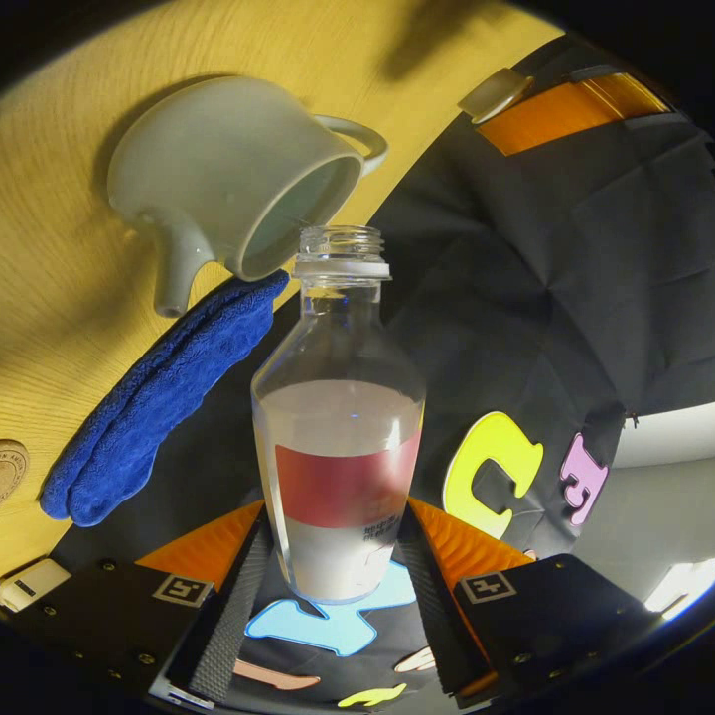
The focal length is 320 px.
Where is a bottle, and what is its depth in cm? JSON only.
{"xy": [337, 385], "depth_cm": 8.6}
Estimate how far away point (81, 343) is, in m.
0.109
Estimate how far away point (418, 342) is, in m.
0.603
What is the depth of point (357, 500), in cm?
8.7
